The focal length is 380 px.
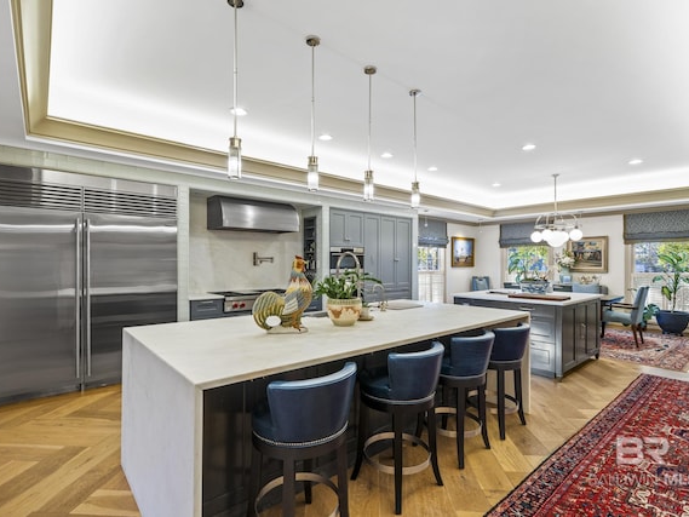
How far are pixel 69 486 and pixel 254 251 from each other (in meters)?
3.54

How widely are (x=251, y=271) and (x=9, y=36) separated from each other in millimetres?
3827

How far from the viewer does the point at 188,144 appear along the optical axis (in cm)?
388

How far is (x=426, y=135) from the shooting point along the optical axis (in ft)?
13.9

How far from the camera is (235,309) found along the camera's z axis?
182 inches

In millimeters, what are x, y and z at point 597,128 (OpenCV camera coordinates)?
(2629, -1345, 3953)

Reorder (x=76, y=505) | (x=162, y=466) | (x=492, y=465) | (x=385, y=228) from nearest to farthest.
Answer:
1. (x=162, y=466)
2. (x=76, y=505)
3. (x=492, y=465)
4. (x=385, y=228)

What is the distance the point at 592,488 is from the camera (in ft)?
7.10

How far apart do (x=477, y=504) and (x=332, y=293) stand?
140cm

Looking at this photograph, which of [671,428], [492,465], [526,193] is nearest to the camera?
[492,465]

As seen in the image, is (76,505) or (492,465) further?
(492,465)

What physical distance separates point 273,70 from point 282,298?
171cm

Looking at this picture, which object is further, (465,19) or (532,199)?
(532,199)

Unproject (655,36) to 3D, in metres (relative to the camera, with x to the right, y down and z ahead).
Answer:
(1.93, -1.37, 2.36)

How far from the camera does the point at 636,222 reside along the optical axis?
23.1ft

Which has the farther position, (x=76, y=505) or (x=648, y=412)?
(x=648, y=412)

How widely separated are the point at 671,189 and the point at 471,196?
10.4 feet

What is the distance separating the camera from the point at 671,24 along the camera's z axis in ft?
7.36

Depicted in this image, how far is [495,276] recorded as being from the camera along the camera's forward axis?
9.15 metres

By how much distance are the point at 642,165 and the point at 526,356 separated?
13.2 feet

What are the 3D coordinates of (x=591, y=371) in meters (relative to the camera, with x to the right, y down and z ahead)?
(2.90, 1.32, 4.48)

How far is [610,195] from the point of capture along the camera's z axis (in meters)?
6.50

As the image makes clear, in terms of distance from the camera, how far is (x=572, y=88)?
3063 mm
